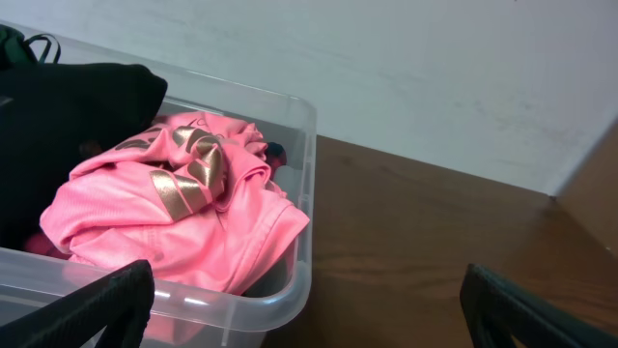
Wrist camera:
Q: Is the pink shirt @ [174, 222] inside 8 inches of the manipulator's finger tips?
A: Yes.
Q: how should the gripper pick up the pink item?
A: pinch a loose fold and lift
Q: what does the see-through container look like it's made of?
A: it looks like it's made of clear plastic.
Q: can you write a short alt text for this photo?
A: a clear bin holding crumpled pink and dark fabric sits on a brown surface against a pale wall.
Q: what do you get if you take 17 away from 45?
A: 45 minus 17 is 28.
